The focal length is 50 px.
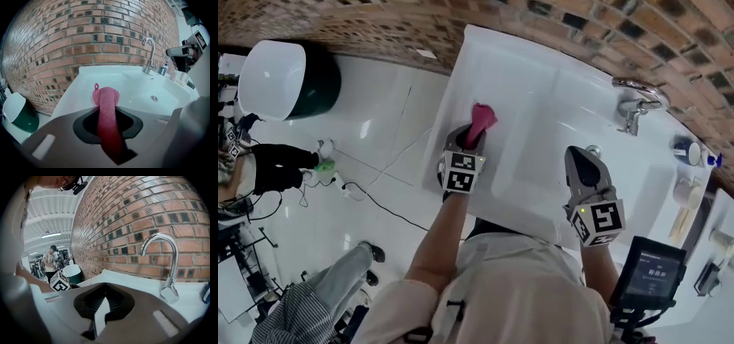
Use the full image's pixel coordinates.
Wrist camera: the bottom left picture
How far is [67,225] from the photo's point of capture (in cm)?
211.8

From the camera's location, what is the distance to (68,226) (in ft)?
7.268

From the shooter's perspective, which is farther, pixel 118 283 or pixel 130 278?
pixel 118 283

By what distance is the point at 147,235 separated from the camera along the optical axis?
18.4 cm

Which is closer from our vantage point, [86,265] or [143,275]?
[143,275]

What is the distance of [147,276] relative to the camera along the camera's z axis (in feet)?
0.732

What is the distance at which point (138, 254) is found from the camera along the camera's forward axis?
245mm

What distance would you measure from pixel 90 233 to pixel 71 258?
3.548 m

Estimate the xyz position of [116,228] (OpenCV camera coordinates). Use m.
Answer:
(0.075, -0.211, 0.303)

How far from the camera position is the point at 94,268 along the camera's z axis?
0.749 meters

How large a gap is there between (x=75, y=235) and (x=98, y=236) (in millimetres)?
1423

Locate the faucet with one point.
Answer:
(169,292)

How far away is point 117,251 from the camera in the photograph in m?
0.349

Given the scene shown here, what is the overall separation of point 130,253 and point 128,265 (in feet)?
0.257

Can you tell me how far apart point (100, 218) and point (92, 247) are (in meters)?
0.356

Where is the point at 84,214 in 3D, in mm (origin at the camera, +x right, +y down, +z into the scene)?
(-347, -735, 629)

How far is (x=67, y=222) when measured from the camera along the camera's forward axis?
6.358ft

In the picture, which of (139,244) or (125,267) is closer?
(139,244)
